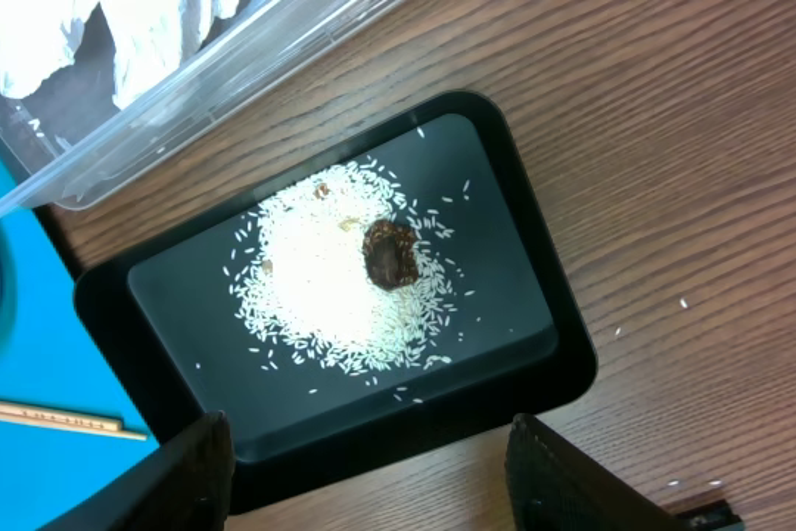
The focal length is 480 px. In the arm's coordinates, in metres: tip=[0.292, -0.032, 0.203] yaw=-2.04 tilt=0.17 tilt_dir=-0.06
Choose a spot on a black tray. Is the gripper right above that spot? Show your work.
Black tray: pixel (317, 437)
Spot straight below the gripper: (391, 229)
Error right in the image ~ -0.050 m
Error up in the image ~ -0.153 m
Image right, in the arm's axes = (cos(yaw), sin(yaw)) = (cos(-2.04), sin(-2.04)) = (-0.452, -0.892)
Image up, in the arm's axes = (-sin(yaw), cos(yaw)) = (0.892, -0.452)
Move = error right * image right + error up * image up = -0.050 * (-0.452, -0.892) + (-0.153) * (0.892, -0.452) = (-0.114, 0.114) m
Target = tip + move = (0.292, -0.032) + (-0.114, 0.114) = (0.178, 0.082) m
Length of the move = sqrt((-0.114)**2 + 0.114**2) = 0.161 m
Lined up (within 0.02 m)? 0.161 >= 0.02, so no
